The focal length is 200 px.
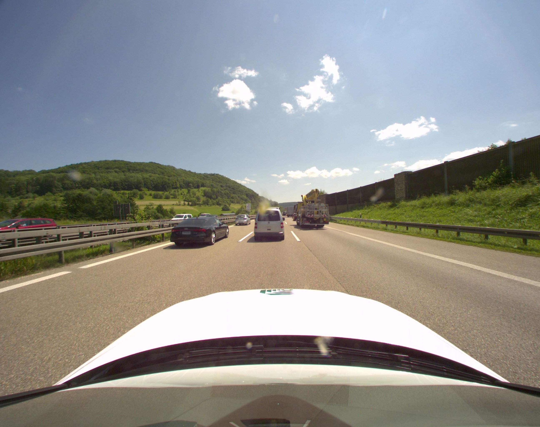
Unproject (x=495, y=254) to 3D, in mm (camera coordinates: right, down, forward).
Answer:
(7420, 1398, 6773)

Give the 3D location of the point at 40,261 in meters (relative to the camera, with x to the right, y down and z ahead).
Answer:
(-7.29, 1.53, 6.31)

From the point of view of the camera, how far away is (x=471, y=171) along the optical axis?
16.1m

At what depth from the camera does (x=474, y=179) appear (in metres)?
16.0

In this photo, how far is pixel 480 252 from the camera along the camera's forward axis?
713cm

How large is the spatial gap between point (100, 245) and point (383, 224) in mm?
19461

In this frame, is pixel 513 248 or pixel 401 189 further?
pixel 401 189

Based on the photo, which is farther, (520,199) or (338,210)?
(338,210)

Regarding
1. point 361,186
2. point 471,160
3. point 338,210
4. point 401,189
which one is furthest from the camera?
point 338,210

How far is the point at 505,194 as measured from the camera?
12.2 metres

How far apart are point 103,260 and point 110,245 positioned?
2.61 meters

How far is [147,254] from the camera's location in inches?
315

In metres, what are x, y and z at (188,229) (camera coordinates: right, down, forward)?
(-3.77, 0.73, 8.94)

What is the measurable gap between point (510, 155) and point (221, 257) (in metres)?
19.5

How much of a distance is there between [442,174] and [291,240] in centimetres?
1728

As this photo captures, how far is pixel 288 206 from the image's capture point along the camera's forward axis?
74274 millimetres

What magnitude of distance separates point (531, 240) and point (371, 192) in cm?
2551

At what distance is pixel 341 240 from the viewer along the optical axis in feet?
36.2

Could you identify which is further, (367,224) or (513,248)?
(367,224)

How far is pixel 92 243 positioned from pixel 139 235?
2.68m

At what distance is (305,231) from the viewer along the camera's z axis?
16.8m

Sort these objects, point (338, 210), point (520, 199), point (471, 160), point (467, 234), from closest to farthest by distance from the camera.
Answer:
point (467, 234) → point (520, 199) → point (471, 160) → point (338, 210)

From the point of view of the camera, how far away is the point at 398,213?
2110 centimetres
